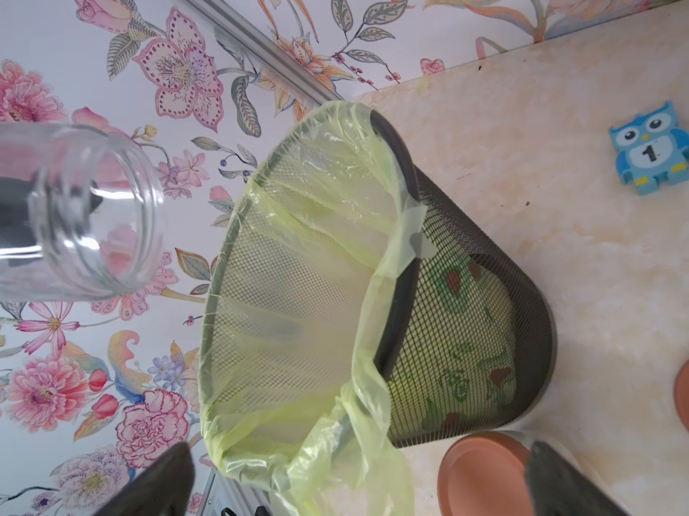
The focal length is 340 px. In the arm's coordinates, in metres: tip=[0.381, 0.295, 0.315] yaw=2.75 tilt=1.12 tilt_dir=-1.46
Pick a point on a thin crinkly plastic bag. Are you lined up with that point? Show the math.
Thin crinkly plastic bag: at (373, 473)
Where the gripper would land, going straight down: (608, 456)
Offset right in the picture ≈ -0.027 m
Offset up in the picture ≈ -0.003 m
Picture right, in the arm's axes = (cos(yaw), sin(yaw)) = (cos(2.75), sin(2.75)) = (-0.924, 0.382)
Picture up, in the arm's axes = (-sin(yaw), cos(yaw)) = (-0.382, -0.924)
Move = offset right · picture right + offset up · picture up = -0.027 · (-0.924, 0.382) + (-0.003) · (-0.382, -0.924) = (0.026, -0.008) m
New position = tip + move = (0.381, 0.295) + (0.026, -0.008) = (0.407, 0.287) m
Length of the move = √(0.026² + (-0.008)²) = 0.027 m
Lined up (within 0.02 m)? 0.027 ≥ 0.02, so no
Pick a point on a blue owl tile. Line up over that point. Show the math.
Blue owl tile: at (653, 148)
Where the gripper would land, going straight down: (608, 456)
Offset right in the picture ≈ 0.101 m
Offset up in the picture ≈ 0.233 m
Picture right, in the arm's axes = (cos(yaw), sin(yaw)) = (cos(2.75), sin(2.75)) = (-0.924, 0.382)
Picture up, in the arm's axes = (-sin(yaw), cos(yaw)) = (-0.382, -0.924)
Move = offset right · picture right + offset up · picture up = 0.101 · (-0.924, 0.382) + 0.233 · (-0.382, -0.924) = (-0.182, -0.177) m
New position = tip + move = (0.381, 0.295) + (-0.182, -0.177) = (0.199, 0.118) m
Length of the move = √((-0.182)² + (-0.177)²) = 0.254 m
Lined up to begin with (within 0.02 m)? 0.254 ≥ 0.02, so no
